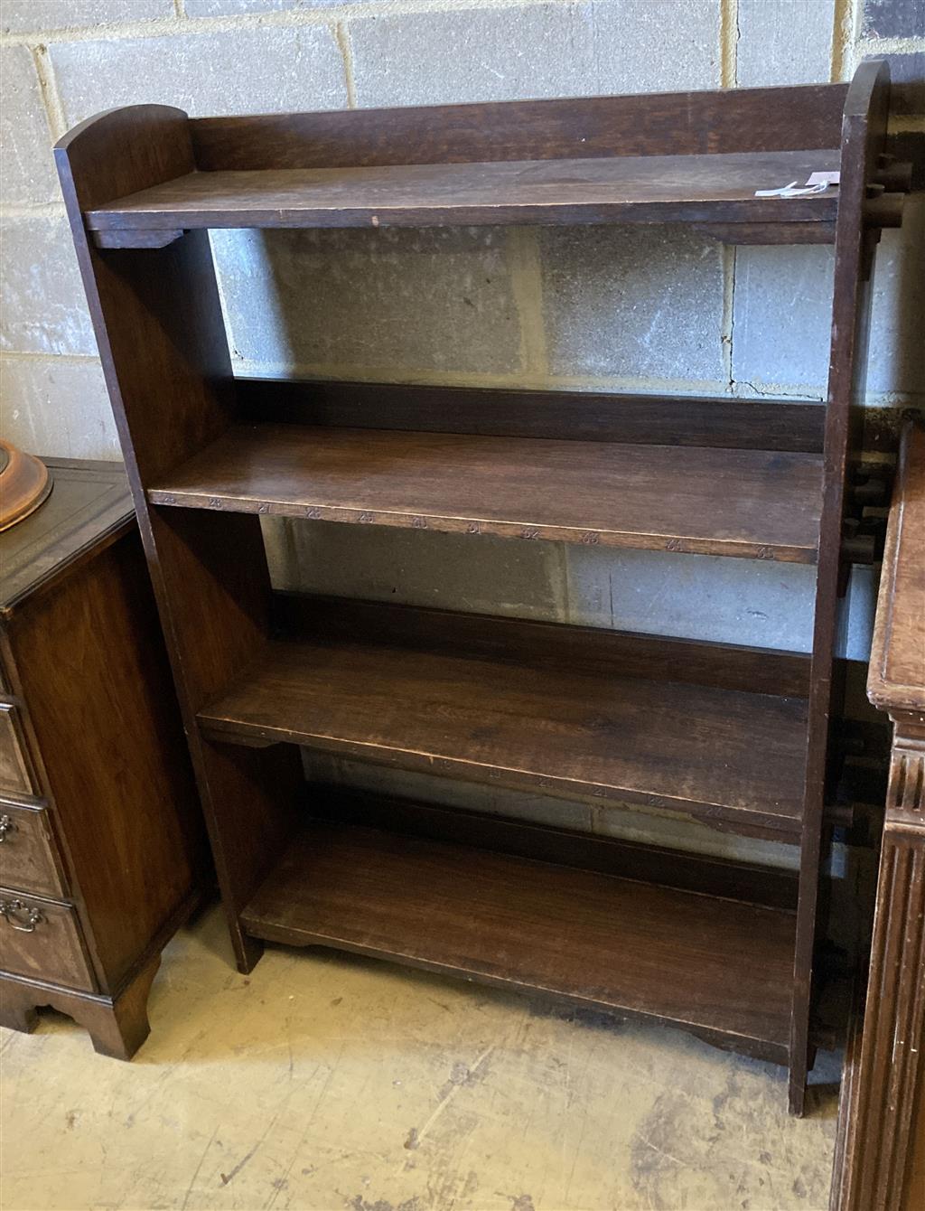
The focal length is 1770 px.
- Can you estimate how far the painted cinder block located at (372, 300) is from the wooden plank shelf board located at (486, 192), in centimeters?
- About 43.8 centimeters, straight-line.
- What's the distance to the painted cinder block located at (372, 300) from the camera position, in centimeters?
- 233.7 centimeters or so.
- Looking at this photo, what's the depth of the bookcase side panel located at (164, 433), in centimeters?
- Approximately 223.7 centimeters.
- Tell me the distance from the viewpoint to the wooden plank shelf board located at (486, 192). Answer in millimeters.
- Somewhere near 1926 millimeters.
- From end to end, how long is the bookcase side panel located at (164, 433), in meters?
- Roughly 1.110 meters.
